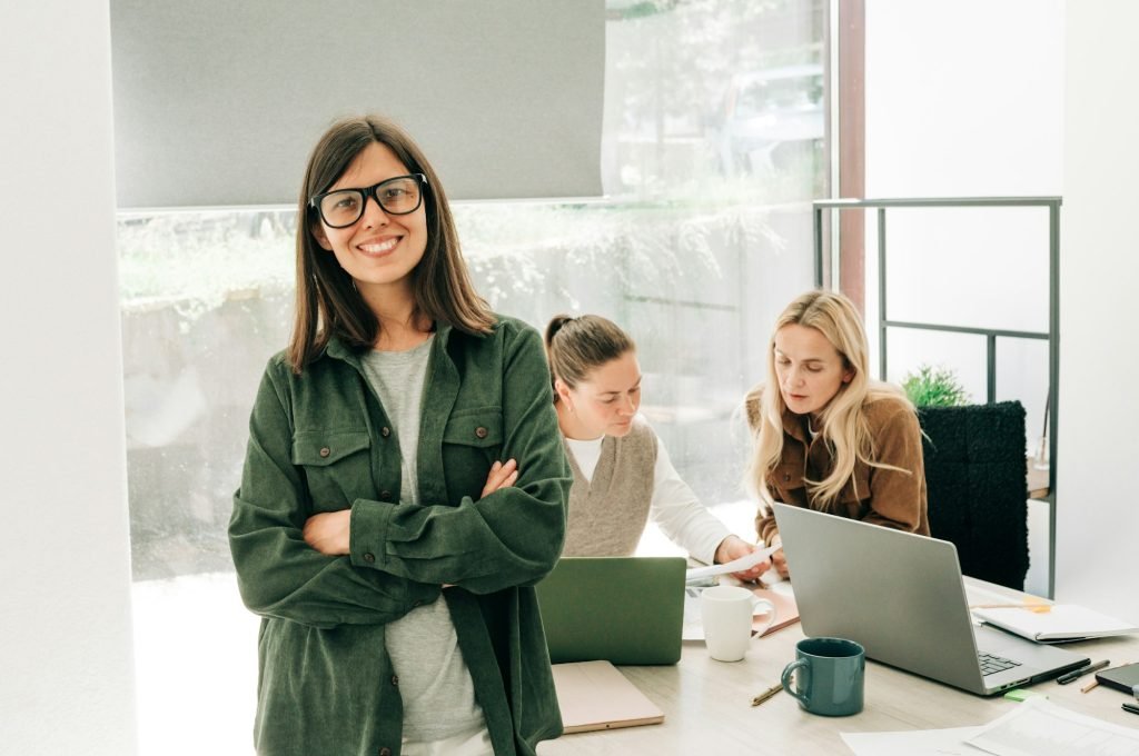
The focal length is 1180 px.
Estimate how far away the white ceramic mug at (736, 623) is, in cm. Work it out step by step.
Edges: (735, 586), (735, 662)
True size ~ 12.1 cm
Size in the image = 662 - 586 = 76 px
Distance = focal length * true size / size in the image = 1180 * 12.1 / 76 = 187.9 cm
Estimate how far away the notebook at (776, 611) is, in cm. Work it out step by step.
Edges: (768, 588), (768, 635)
True size ~ 8.3 cm
Size in the image = 635 - 588 = 47 px
Distance = focal length * true size / size in the image = 1180 * 8.3 / 47 = 208.4 cm
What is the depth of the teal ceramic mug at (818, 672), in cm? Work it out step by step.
Edges: (780, 678), (865, 678)
True size ~ 11.9 cm
Size in the image = 865 - 780 = 85 px
Distance = focal length * true size / size in the image = 1180 * 11.9 / 85 = 165.2 cm
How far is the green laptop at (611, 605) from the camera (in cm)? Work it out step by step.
Edges: (539, 610), (684, 610)
True size ~ 22.5 cm
Size in the image = 684 - 539 = 145 px
Distance = focal length * true size / size in the image = 1180 * 22.5 / 145 = 183.1 cm
